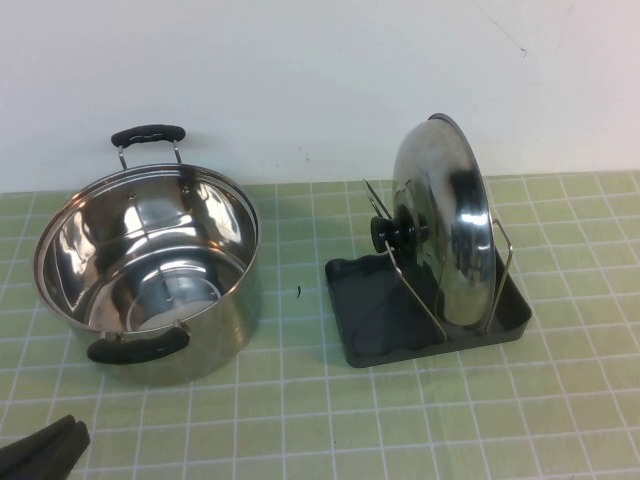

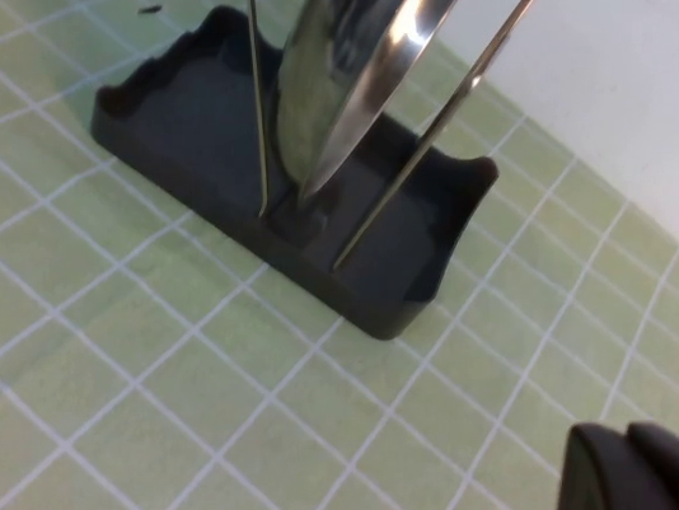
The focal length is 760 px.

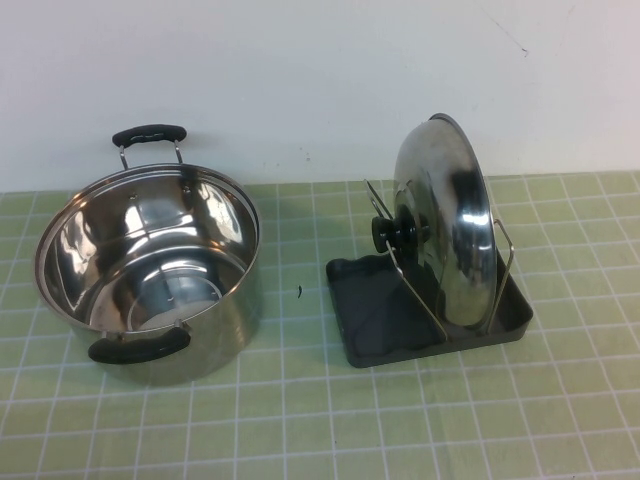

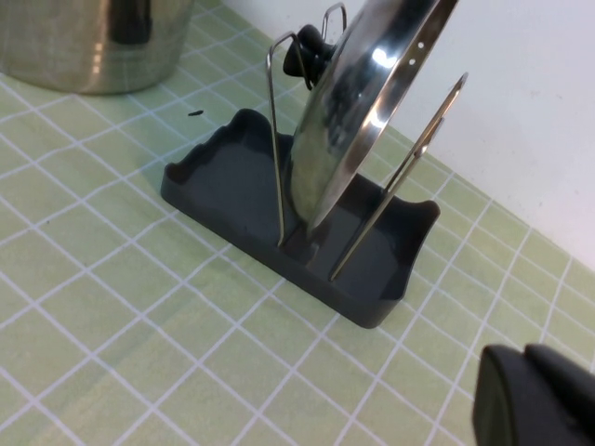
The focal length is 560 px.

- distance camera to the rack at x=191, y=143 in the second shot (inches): 17.0
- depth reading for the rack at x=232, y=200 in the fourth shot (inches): 18.2
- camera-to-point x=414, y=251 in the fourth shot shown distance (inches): 18.9
